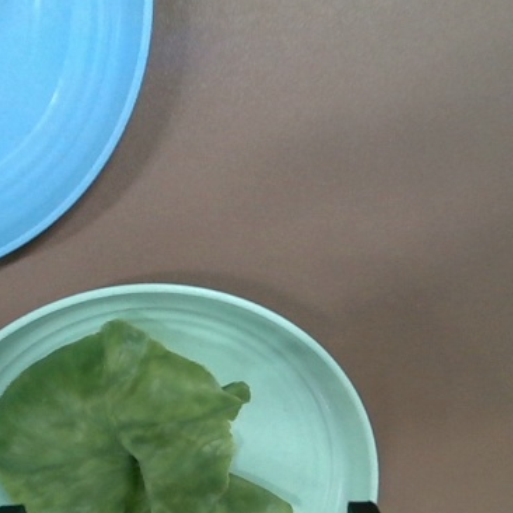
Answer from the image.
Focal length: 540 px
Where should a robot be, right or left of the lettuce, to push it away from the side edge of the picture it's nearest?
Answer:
Left.
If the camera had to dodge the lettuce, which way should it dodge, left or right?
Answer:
Right.
